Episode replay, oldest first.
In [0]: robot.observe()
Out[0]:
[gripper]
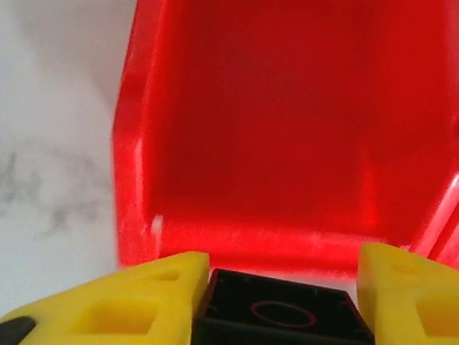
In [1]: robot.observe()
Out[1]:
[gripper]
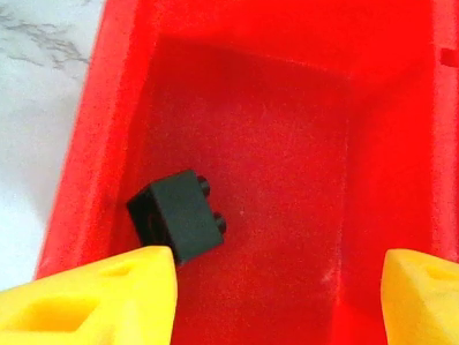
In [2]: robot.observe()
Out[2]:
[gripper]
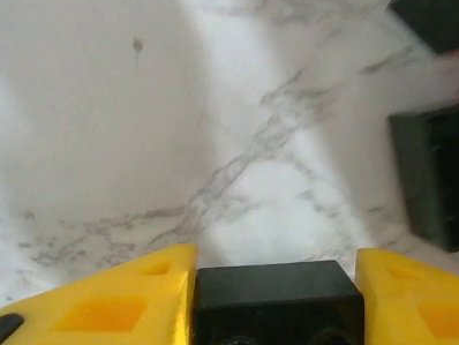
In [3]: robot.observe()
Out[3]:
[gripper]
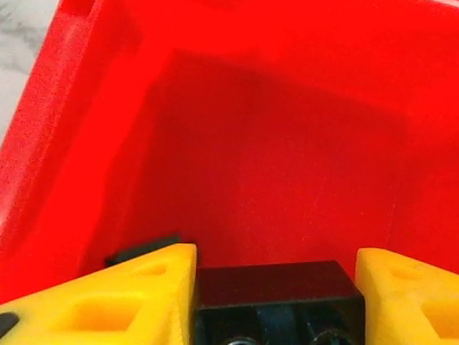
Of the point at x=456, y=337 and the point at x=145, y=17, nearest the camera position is the point at x=456, y=337.
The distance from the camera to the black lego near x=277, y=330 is 8.3 cm.
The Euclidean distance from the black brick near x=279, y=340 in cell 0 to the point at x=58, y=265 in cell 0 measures 16.0 cm.
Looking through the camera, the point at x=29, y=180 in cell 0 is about 21.2 cm away.
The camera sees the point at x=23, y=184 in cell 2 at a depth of 11.1 cm.
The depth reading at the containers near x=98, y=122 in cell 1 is 13.1 cm.
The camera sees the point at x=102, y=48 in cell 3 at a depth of 10.8 cm.
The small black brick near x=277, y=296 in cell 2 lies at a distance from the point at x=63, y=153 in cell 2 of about 6.1 cm.
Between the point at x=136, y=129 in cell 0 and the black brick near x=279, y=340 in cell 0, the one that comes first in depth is the black brick near x=279, y=340 in cell 0.
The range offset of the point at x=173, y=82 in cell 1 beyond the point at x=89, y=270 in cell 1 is 13.0 cm.
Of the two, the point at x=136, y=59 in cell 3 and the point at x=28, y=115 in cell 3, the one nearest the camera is the point at x=28, y=115 in cell 3.
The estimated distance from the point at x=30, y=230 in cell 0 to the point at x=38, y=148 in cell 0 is 3.7 cm.
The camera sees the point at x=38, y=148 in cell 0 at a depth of 21.5 cm.
